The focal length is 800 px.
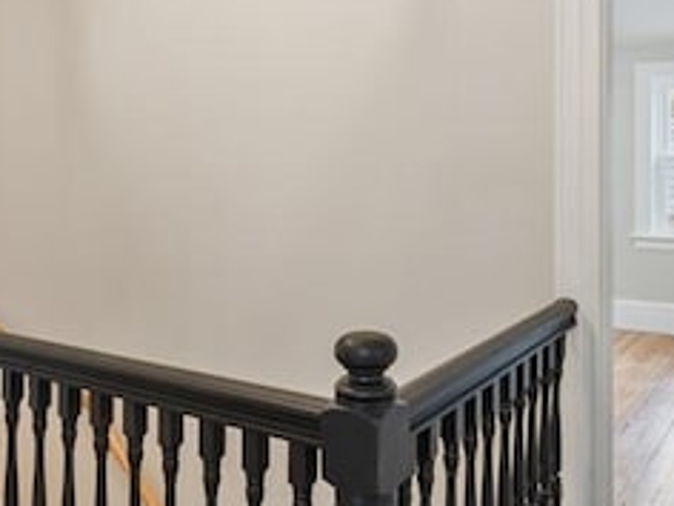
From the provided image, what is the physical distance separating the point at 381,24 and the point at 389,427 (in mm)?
1470

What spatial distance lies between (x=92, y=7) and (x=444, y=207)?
66.0 inches

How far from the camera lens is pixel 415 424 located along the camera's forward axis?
1263 mm

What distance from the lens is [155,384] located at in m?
1.40

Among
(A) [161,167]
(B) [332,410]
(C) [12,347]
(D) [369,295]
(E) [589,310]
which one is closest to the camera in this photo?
(B) [332,410]

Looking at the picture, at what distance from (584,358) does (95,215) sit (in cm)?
192

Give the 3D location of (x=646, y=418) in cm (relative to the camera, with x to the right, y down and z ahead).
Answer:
(150, 80, 400)

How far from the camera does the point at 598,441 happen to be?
202cm

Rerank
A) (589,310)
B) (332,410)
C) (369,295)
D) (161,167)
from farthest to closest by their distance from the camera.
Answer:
(161,167), (369,295), (589,310), (332,410)

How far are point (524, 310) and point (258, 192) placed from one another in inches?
38.0

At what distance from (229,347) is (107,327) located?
62 centimetres

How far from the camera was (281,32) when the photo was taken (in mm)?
2525

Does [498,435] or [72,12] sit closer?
[498,435]

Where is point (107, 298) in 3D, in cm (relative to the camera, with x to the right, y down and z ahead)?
(-89, 17, 306)

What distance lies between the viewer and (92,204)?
3075 millimetres

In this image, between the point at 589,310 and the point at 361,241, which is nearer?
the point at 589,310

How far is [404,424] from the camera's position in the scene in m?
1.19

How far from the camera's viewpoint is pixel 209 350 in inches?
109

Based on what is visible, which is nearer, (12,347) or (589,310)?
(12,347)

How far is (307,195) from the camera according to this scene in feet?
8.24

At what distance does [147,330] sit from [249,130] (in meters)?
0.87

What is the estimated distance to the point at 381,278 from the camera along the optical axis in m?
2.37

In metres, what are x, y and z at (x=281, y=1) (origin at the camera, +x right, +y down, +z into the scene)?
(-0.18, -0.80, 2.52)
